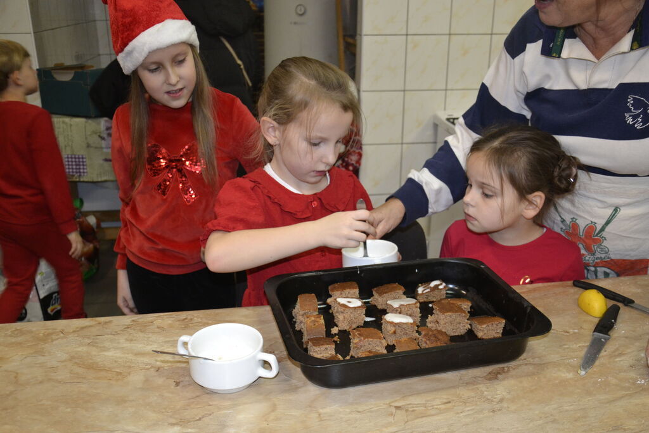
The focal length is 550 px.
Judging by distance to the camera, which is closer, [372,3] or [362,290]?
[362,290]

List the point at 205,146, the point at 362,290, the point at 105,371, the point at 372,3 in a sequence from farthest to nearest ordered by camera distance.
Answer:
the point at 372,3, the point at 205,146, the point at 362,290, the point at 105,371

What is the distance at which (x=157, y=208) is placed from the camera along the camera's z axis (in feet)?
5.66

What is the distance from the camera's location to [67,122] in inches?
132

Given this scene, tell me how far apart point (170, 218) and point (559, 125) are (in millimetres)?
1167

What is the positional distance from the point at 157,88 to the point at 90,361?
89 cm

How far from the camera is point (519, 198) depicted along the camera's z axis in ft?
4.97

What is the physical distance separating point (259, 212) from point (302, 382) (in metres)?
0.52

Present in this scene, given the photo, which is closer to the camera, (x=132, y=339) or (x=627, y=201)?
(x=132, y=339)

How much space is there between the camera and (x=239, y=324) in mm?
1028

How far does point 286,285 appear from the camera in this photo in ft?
3.85

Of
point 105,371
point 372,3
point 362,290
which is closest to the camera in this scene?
point 105,371

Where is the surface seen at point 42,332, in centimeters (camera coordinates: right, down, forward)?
(-57, 23, 111)

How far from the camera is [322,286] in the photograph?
1.21m

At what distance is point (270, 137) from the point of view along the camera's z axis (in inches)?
55.9

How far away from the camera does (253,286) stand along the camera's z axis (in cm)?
148

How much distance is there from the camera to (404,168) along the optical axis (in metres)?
3.26

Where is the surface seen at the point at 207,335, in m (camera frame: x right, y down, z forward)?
(-0.21, 0.21, 0.99)

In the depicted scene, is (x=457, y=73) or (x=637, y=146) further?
(x=457, y=73)

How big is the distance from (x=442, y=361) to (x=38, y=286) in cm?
228

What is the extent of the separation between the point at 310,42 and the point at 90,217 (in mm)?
1799

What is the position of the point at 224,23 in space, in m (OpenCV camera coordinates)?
(-0.47, -0.91, 2.60)

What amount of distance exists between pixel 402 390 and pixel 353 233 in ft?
1.12
